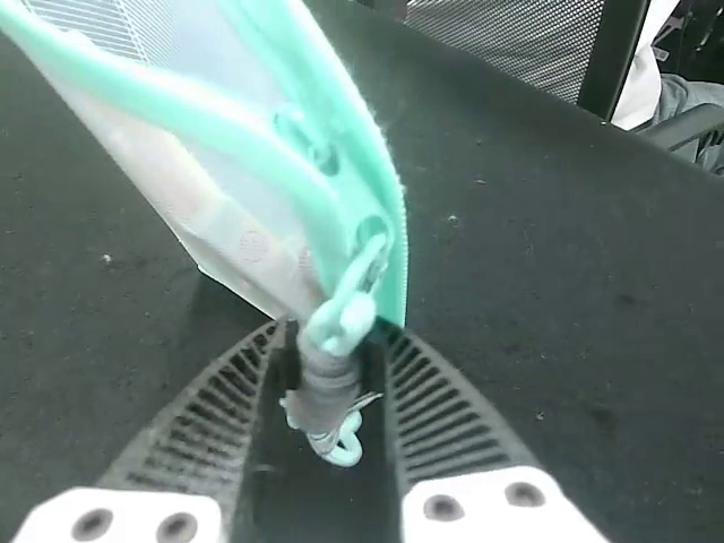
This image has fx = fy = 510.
Seen from the camera, the spot at pixel <169, 252> lies at a depth of thirty centimetres.
From the lens, the spot at pixel <460, 140> is about forty centimetres away.
From the camera's viewpoint, the closer of the spot at pixel <164, 255> and the spot at pixel <454, 406> is the spot at pixel <454, 406>.
Taking depth into account, the spot at pixel <71, 348> and the spot at pixel <606, 436> are twenty-seven centimetres apart.
The depth at the spot at pixel <71, 348> is twenty-six centimetres.
The distance between the lens and the spot at pixel <42, 450> is twenty-two centimetres.
